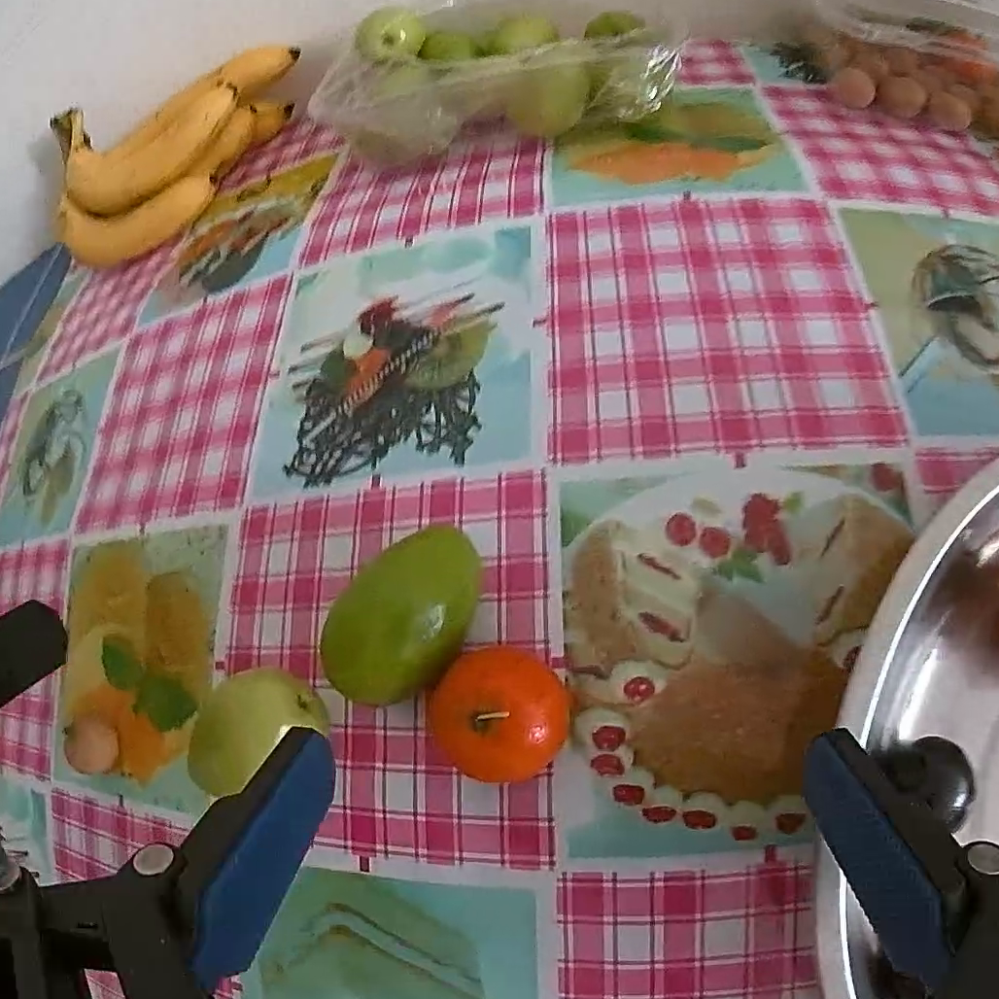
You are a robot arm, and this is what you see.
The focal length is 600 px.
The real-world distance between the green mango at column 392, row 635 and the orange at column 499, row 708 is approximately 3.5 centimeters.
In camera coordinates, the green mango at column 392, row 635 has a depth of 15.2 centimeters.
To fit around the green mango at column 392, row 635, the fingers should spread 3.6 centimeters.
The real-world width of the orange at column 499, row 708 is close to 3.5 centimeters.
In the real world, the longest dimension of the green mango at column 392, row 635 is about 5.6 centimeters.
